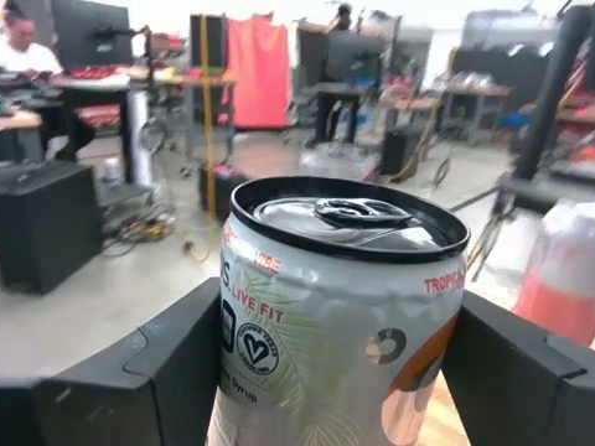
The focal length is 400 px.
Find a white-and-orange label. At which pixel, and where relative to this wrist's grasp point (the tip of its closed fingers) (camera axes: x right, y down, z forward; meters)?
(329, 333), offset (-0.003, 0.000, -0.037)

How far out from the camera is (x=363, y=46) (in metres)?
4.156

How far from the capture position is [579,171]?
1011 mm

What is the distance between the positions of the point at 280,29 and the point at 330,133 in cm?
177.5

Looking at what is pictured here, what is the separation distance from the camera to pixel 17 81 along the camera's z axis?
2437 mm

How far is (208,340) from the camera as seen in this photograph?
0.274ft

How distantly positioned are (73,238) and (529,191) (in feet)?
7.425

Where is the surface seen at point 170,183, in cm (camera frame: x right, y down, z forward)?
(-124.3, -38.2, 391.1)

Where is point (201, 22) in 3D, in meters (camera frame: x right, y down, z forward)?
(-1.231, -2.562, 5.117)

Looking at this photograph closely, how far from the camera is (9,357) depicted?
1.657 meters

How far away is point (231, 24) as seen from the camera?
5.353 metres

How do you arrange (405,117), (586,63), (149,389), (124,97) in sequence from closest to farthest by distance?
(149,389) → (586,63) → (124,97) → (405,117)

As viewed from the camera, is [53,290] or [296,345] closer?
[296,345]

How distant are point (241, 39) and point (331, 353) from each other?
5991 mm

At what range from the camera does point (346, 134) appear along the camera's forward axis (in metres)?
5.019

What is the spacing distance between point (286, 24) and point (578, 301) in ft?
19.407

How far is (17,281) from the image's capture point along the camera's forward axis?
2.045 m
